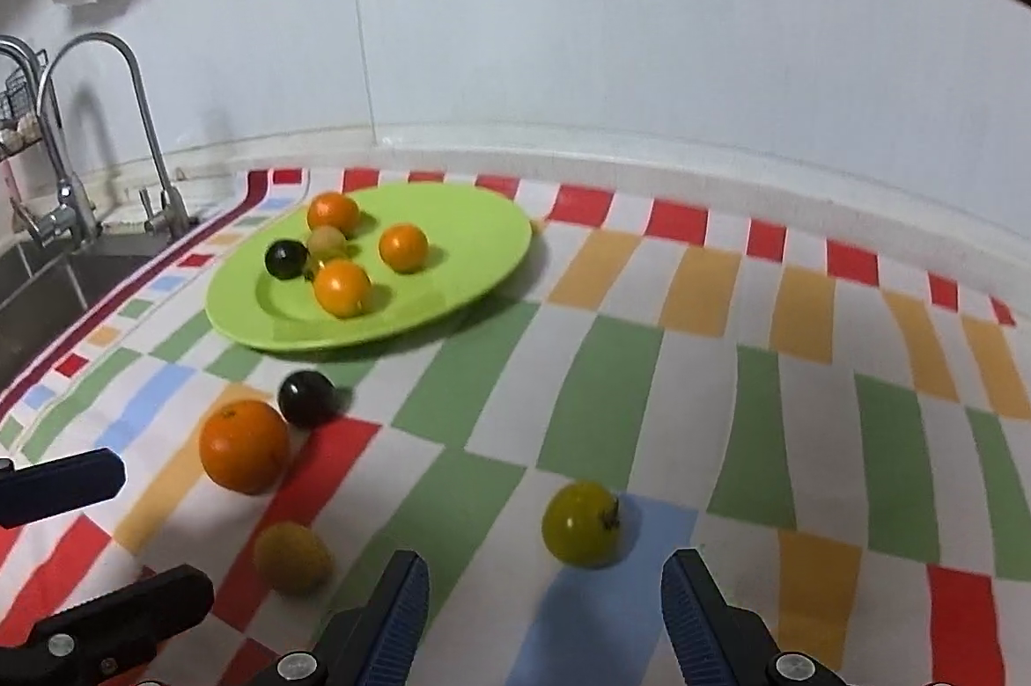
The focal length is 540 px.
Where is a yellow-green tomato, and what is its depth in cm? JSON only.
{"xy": [582, 522], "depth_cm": 17.1}
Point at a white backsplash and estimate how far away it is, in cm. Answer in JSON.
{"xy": [713, 58], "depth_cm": 30.5}
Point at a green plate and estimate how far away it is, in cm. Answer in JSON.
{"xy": [474, 260], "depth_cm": 32.1}
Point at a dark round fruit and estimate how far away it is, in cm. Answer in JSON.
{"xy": [305, 398], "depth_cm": 22.5}
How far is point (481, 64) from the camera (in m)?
0.36
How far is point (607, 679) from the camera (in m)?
0.15
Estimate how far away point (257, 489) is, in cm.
20.3
